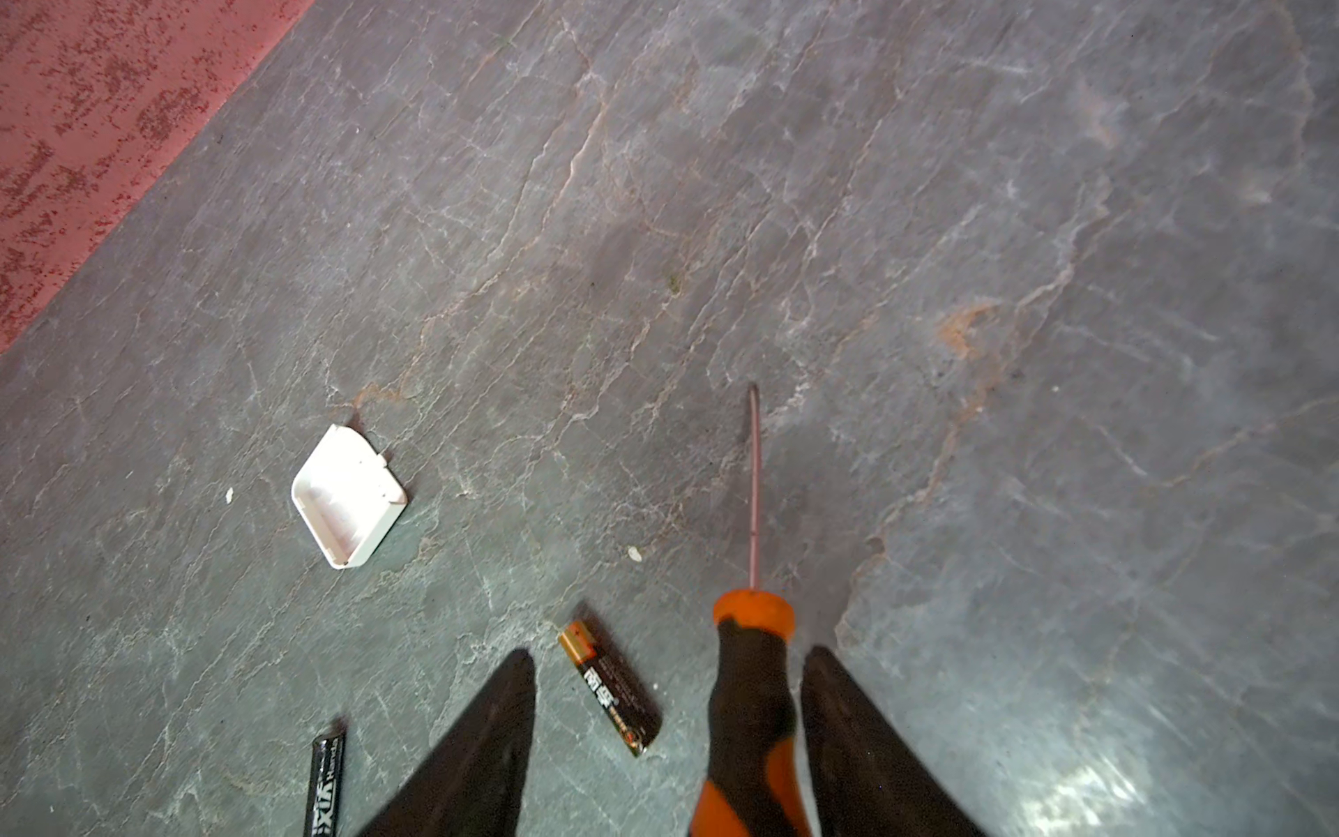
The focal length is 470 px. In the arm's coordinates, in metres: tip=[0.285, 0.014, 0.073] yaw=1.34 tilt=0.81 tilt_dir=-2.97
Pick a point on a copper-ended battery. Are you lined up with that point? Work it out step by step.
Copper-ended battery: pixel (611, 689)
Spot straight below the gripper: (732, 623)
Error right in the picture ≈ -0.040 m
Error up in the picture ≈ -0.021 m
Picture right, in the arm's axes = (cos(yaw), sin(yaw)) = (cos(1.34), sin(1.34)) = (0.229, 0.973)
Picture up, in the arm's axes = (-sin(yaw), cos(yaw)) = (-0.973, 0.229)
Move = error right × picture right + error up × picture up = -0.040 × (0.229, 0.973) + (-0.021) × (-0.973, 0.229) = (0.011, -0.044) m
Target = tip + move = (0.285, 0.014) + (0.011, -0.044) = (0.296, -0.030) m
Length of the move = √(0.011² + (-0.044)²) = 0.045 m
Lined up (within 0.02 m)? 0.045 ≥ 0.02, so no
